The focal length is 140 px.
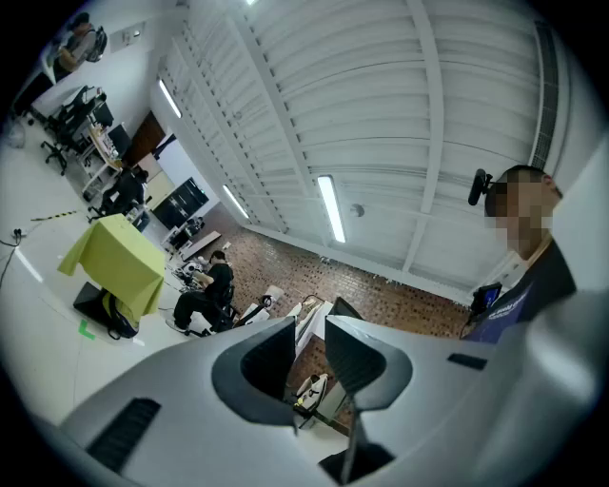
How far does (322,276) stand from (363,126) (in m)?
2.885

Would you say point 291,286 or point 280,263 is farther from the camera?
point 280,263

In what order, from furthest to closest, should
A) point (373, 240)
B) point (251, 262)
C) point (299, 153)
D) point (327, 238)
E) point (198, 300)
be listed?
1. point (251, 262)
2. point (327, 238)
3. point (373, 240)
4. point (299, 153)
5. point (198, 300)

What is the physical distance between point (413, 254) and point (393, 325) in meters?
1.320

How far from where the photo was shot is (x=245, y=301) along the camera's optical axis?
3.437 m

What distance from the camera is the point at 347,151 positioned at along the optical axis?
1.819m

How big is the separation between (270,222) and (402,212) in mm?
4414

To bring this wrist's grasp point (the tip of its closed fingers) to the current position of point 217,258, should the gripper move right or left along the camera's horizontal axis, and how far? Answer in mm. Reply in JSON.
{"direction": "left", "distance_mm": 1467}

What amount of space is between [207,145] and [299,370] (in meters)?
6.427

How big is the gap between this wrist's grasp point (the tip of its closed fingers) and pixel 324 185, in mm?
2037

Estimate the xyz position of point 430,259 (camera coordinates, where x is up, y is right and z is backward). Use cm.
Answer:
(-26.0, 234.7, -228.8)

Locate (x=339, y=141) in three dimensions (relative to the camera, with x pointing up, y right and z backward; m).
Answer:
(1.488, 0.430, -1.757)

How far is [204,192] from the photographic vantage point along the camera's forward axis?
793.3 cm

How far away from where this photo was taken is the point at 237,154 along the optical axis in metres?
2.904

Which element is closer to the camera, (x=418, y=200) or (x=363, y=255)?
(x=418, y=200)

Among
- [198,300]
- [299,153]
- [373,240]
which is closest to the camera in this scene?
[198,300]

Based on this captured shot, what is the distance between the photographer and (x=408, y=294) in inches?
92.77

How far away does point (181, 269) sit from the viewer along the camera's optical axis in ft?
12.851

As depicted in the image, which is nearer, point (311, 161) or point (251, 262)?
point (311, 161)

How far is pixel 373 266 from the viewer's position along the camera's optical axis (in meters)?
2.996

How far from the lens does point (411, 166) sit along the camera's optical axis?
1.478 meters

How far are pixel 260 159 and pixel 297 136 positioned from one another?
129.0 cm

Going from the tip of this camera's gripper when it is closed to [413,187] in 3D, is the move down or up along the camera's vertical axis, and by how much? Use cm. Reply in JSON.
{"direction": "up", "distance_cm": 86.1}

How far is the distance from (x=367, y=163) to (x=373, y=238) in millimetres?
1583

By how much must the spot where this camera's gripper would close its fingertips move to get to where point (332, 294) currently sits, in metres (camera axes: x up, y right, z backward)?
(-0.963, 0.484, -2.778)

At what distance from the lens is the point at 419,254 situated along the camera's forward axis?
2.397 metres

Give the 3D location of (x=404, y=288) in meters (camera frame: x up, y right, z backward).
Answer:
(-0.844, 1.881, -2.458)
